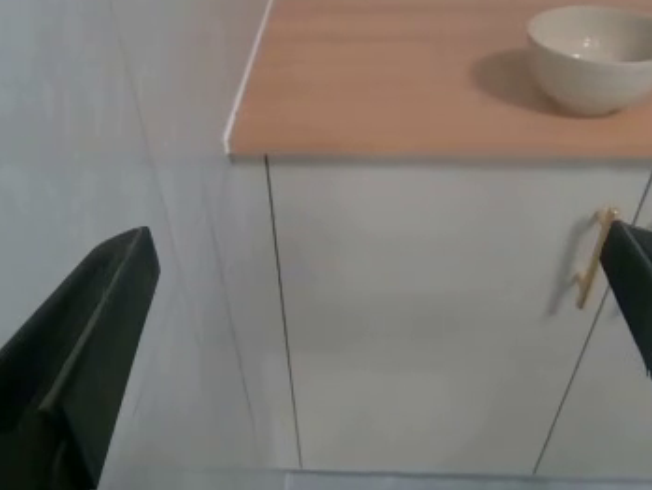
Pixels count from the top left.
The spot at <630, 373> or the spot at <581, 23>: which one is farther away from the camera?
spot at <630, 373>
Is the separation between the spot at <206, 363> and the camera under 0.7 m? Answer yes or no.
yes
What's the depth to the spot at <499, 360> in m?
0.801
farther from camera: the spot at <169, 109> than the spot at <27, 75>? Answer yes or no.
yes
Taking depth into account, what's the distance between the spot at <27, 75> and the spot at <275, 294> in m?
0.503
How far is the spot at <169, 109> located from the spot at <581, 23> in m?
0.473
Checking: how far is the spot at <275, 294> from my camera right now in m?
0.719
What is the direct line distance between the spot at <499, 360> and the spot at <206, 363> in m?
0.443
